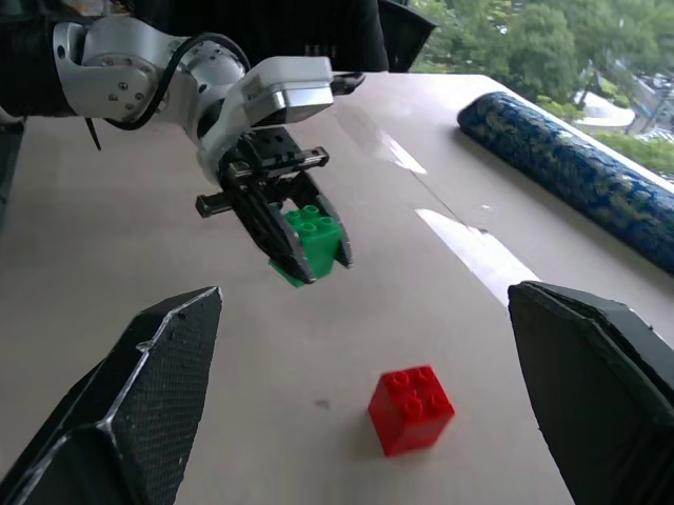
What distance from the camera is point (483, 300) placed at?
12.61 inches

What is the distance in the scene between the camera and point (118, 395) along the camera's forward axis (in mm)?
59

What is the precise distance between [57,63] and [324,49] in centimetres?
63.8

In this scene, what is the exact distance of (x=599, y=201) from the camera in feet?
1.336

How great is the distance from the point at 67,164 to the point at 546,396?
423 mm

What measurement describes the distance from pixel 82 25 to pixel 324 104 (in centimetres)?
17.0

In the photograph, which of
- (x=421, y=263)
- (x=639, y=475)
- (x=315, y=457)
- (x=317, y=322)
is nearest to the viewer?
(x=639, y=475)

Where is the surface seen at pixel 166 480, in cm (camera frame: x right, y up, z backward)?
(-2.8, -3.7, -6.8)

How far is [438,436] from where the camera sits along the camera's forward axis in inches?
8.37

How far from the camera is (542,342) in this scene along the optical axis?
0.272 ft

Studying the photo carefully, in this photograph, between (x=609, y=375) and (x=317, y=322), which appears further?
(x=317, y=322)

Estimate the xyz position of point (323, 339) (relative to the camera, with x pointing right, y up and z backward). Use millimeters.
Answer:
(-6, -54, -264)

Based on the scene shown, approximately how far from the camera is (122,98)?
0.896ft

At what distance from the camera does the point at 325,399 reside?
0.236m

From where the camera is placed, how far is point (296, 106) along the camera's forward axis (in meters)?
0.221

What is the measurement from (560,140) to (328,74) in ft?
1.131

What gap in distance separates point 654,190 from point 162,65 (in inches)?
17.39

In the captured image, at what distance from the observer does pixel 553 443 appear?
0.257 feet

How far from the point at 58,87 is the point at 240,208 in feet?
0.478

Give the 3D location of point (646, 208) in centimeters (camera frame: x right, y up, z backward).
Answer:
(29.0, 4.3, -37.9)

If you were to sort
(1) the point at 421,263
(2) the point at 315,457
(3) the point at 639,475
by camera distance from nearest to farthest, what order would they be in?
1. (3) the point at 639,475
2. (2) the point at 315,457
3. (1) the point at 421,263

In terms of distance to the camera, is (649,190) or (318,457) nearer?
(318,457)

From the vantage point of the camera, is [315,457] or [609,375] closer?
[609,375]
